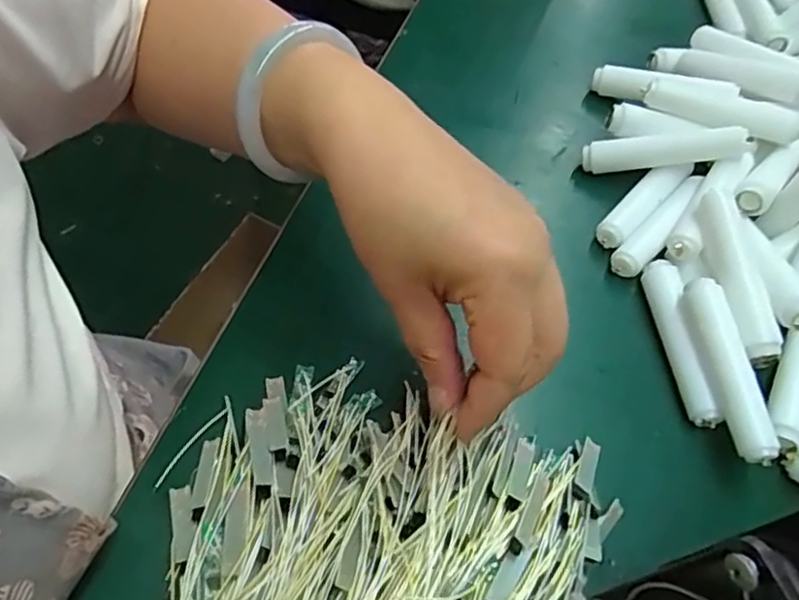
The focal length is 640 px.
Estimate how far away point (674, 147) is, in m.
0.376
